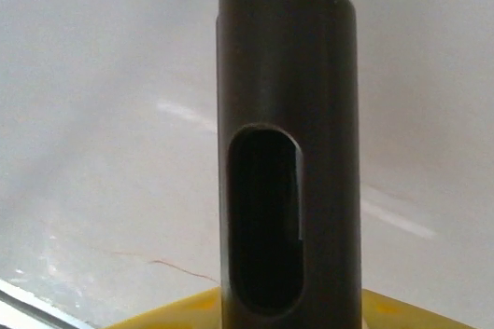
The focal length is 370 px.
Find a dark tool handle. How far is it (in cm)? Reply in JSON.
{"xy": [287, 34], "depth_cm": 5.3}
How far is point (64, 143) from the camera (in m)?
0.152
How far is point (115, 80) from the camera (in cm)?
13.5
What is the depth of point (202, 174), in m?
0.143
